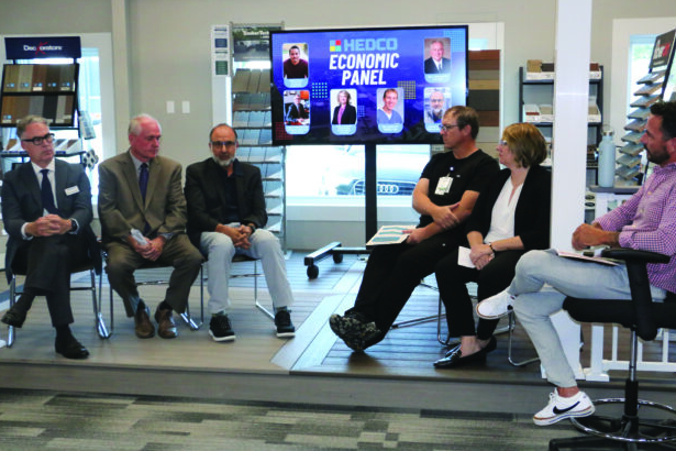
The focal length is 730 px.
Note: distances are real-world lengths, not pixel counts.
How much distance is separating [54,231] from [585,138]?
256 cm

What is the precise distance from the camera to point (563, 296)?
8.98 ft

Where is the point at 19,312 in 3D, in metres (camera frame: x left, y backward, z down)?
(1.60, -3.68, 0.44)

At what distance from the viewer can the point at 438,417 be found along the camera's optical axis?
3143mm

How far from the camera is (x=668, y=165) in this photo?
8.71ft

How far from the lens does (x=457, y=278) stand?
3.43 m

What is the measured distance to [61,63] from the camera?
7.14 meters

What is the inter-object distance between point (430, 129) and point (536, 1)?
2.05 m

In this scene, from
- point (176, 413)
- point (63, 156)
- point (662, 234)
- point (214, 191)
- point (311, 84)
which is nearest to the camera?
point (662, 234)

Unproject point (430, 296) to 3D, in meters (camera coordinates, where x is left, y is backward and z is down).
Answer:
(-0.62, -4.88, 0.48)

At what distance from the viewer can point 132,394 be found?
3.48 metres

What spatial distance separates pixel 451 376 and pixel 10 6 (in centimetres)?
643

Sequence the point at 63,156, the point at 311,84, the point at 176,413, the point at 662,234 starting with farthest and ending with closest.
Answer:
the point at 63,156 > the point at 311,84 > the point at 176,413 > the point at 662,234

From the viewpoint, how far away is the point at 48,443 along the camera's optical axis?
115 inches

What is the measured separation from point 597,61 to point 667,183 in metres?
4.24

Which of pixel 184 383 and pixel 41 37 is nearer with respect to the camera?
pixel 184 383

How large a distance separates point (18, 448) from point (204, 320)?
5.05 ft

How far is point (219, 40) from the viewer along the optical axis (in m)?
6.56

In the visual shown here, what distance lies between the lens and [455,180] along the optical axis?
12.7 feet

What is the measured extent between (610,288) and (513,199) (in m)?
0.99

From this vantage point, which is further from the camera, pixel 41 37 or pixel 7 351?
pixel 41 37

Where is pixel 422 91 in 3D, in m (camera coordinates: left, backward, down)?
(-0.64, -5.44, -1.00)

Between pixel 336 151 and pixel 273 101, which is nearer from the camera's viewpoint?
pixel 273 101
